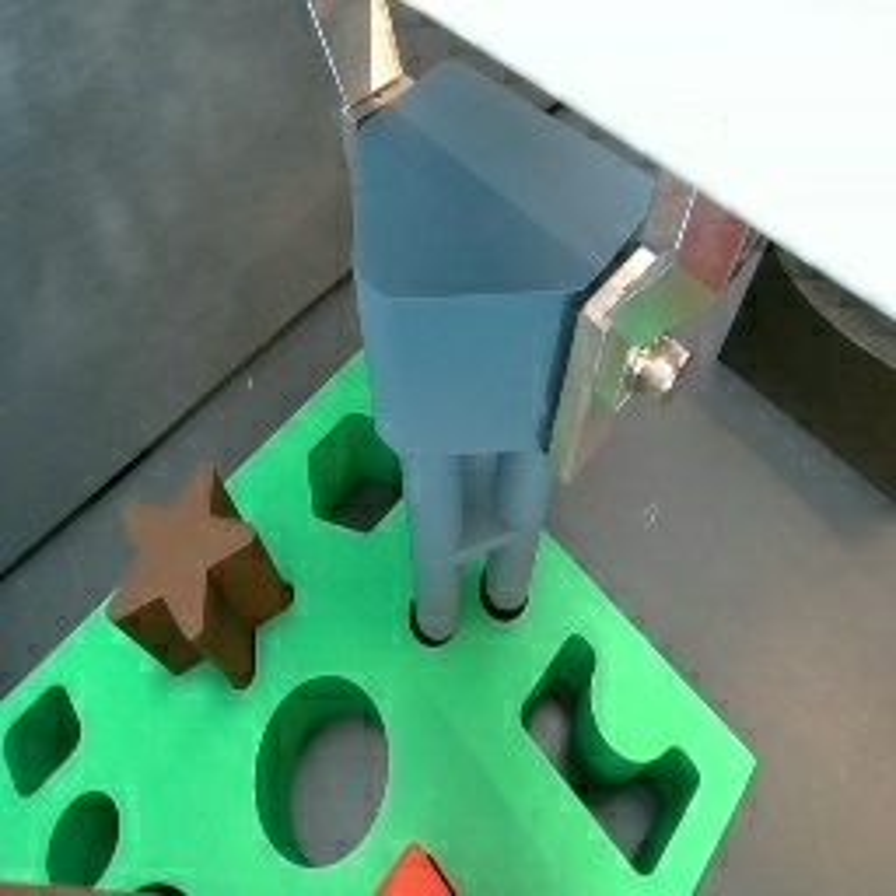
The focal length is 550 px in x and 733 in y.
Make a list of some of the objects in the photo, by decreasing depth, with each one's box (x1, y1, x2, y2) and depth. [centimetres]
1. black curved object: [721, 245, 896, 500]; 30.0 cm
2. green shape sorter board: [0, 357, 752, 896]; 21.5 cm
3. brown star block: [108, 462, 294, 686]; 19.3 cm

